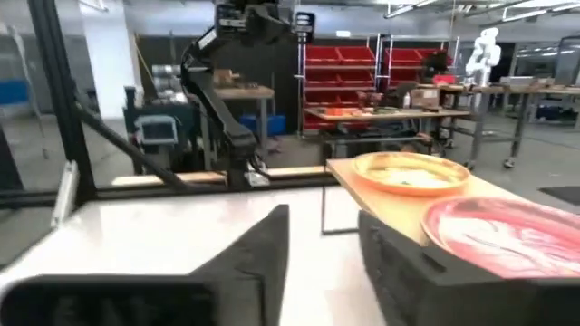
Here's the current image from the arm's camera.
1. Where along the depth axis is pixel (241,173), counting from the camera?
75.2 centimetres.
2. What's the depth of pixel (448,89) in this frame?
349.4 centimetres.
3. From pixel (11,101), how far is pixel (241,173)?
394.7 centimetres.
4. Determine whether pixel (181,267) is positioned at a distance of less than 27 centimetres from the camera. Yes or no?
No.
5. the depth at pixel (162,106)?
247.8 centimetres.
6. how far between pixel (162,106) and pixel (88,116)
198.5 centimetres.
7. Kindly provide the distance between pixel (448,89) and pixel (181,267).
381.7 centimetres.
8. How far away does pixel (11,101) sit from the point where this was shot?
323.5 centimetres.
